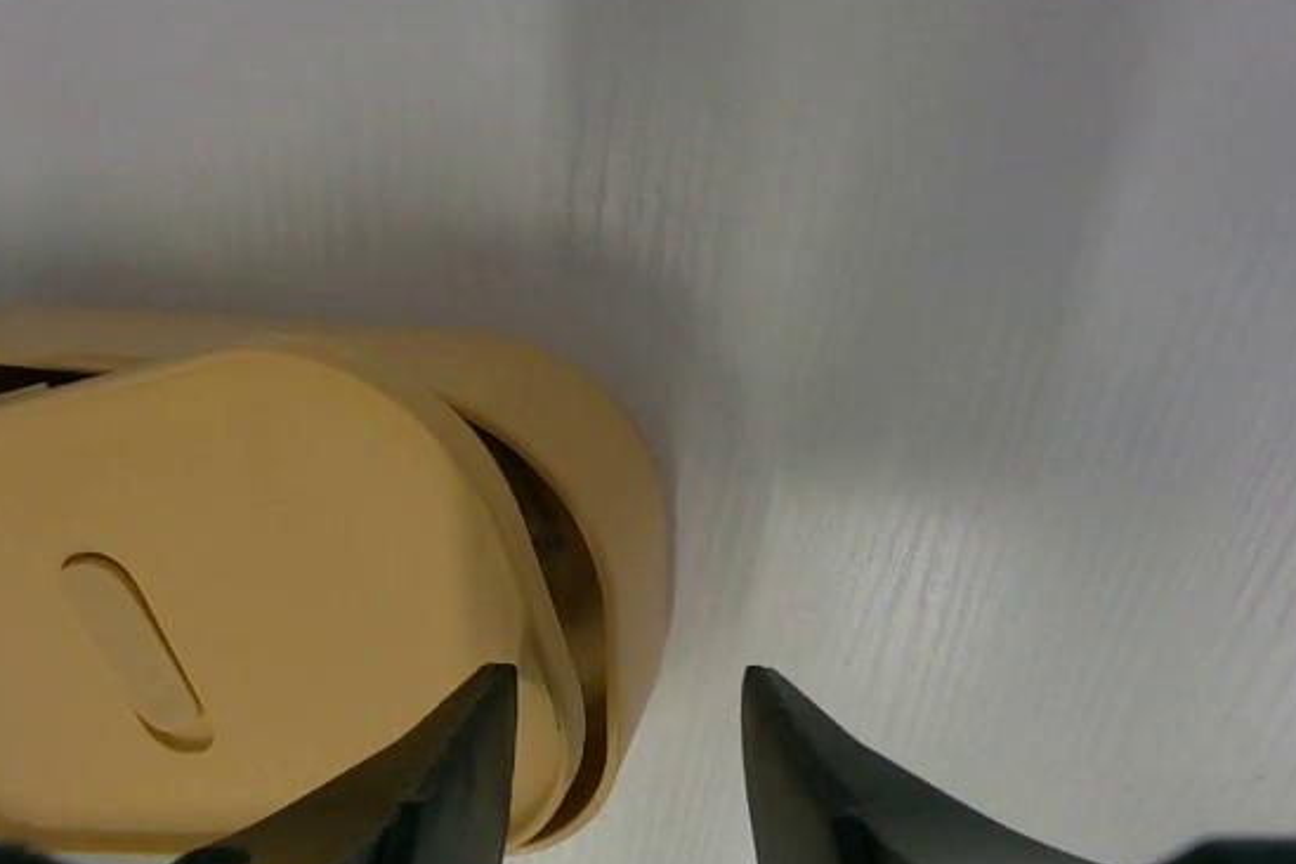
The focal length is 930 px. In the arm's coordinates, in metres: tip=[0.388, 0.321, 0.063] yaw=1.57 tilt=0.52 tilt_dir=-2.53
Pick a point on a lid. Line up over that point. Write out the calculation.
Lid: at (156, 600)
Going straight down, the gripper lands at: (704, 553)
Gap right in the picture ≈ -0.094 m
Gap up in the picture ≈ 0.001 m
Picture right, in the arm's axes = (cos(yaw), sin(yaw)) = (cos(1.57), sin(1.57)) = (0.001, 1.000)
Picture up, in the arm's axes = (-sin(yaw), cos(yaw)) = (-1.000, 0.001)
Move = gap right · picture right + gap up · picture up = -0.094 · (0.001, 1.000) + 0.001 · (-1.000, 0.001) = (-0.001, -0.094) m
Target = tip + move = (0.388, 0.321) + (-0.001, -0.094) = (0.387, 0.227) m
Length of the move = √((-0.001)² + (-0.094)²) = 0.094 m
Already lined up (within 0.02 m)? 0.094 ≥ 0.02, so no
